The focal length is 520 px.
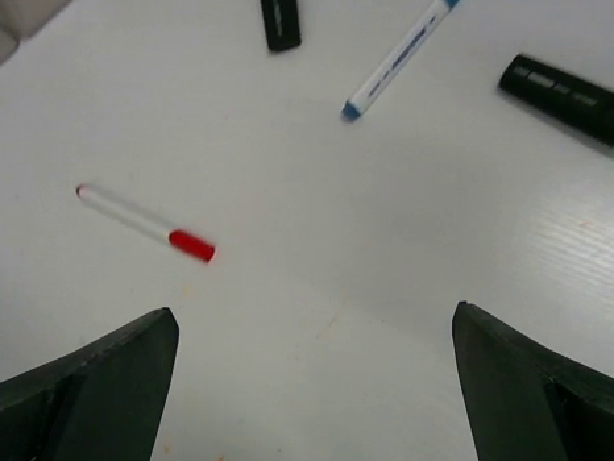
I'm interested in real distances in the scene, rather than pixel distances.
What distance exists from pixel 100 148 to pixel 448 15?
26.3cm

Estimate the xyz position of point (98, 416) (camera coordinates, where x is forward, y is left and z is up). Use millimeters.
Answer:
(100, 40, -36)

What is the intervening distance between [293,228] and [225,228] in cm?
4.7

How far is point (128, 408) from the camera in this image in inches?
4.49

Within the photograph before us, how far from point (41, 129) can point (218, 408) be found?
0.884 feet

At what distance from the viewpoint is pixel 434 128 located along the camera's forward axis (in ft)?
1.016

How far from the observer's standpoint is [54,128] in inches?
16.51

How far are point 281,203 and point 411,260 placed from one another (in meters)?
0.091

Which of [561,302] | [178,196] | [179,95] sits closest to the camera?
[561,302]

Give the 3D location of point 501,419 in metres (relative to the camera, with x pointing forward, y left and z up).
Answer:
(0.103, -0.040, -0.039)

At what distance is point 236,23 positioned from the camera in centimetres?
38.4

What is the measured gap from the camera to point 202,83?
1.247 ft

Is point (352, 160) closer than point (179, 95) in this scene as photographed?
Yes

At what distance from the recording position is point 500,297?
27.2 cm

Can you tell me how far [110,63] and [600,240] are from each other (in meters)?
0.369

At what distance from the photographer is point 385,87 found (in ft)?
1.074

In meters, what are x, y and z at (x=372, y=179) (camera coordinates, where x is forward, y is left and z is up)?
(0.315, -0.040, 0.030)

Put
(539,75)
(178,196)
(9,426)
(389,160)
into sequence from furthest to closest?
(178,196) → (389,160) → (539,75) → (9,426)

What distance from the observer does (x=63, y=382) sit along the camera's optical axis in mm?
92

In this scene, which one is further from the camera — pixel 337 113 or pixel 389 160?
pixel 337 113

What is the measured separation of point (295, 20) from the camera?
352mm

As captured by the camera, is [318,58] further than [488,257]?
Yes

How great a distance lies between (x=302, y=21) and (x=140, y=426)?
309 millimetres
